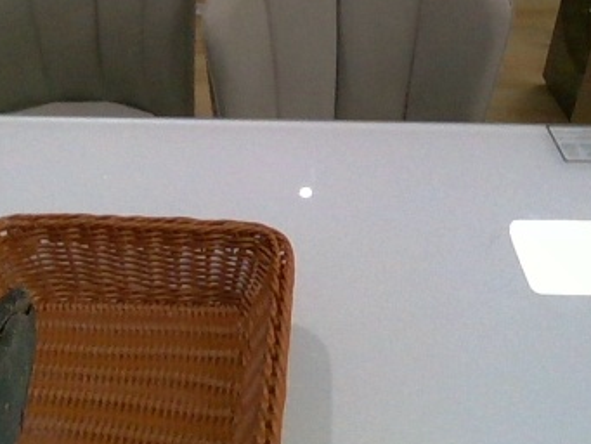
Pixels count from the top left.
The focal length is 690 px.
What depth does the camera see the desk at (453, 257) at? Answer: It's about 63.4 cm away.
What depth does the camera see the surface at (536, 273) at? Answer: It's about 62.5 cm away.
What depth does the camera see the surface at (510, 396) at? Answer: It's about 51.4 cm away.
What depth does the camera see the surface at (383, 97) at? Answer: It's about 110.6 cm away.
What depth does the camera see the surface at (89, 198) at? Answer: It's about 68.1 cm away.
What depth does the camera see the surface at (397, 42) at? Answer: It's about 105.4 cm away.
